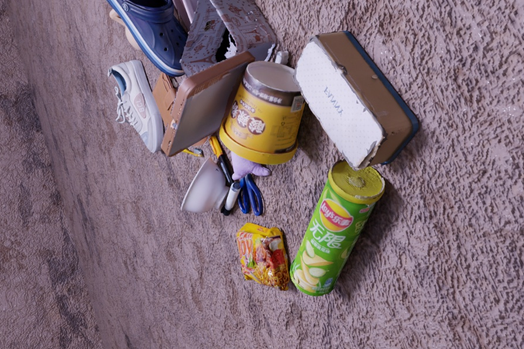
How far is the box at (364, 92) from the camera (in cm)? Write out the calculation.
Edges: (307, 42), (395, 156)
Actual size parallel to the image plane ≈ 17.6 cm
Apparent size = sqrt((395 - 307)^2 + (156 - 42)^2) = 144 px
Focal length ≈ 540 px
Distance = focal length * actual size / apparent size = 540 * 17.6 / 144 = 66.0 cm
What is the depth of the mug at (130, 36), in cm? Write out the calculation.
Edges: (108, 15), (177, 15)
Actual size parallel to the image plane ≈ 14.3 cm
Apparent size = 177 - 108 = 69 px
Distance = focal length * actual size / apparent size = 540 * 14.3 / 69 = 111.9 cm
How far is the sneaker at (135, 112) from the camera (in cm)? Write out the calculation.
Edges: (120, 63), (152, 153)
Actual size parallel to the image plane ≈ 23.4 cm
Apparent size = sqrt((152 - 120)^2 + (153 - 63)^2) = 96 px
Distance = focal length * actual size / apparent size = 540 * 23.4 / 96 = 131.6 cm
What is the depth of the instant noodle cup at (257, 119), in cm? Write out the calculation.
Edges: (261, 61), (261, 164)
Actual size parallel to the image plane ≈ 14.9 cm
Apparent size = 164 - 61 = 103 px
Distance = focal length * actual size / apparent size = 540 * 14.9 / 103 = 78.1 cm
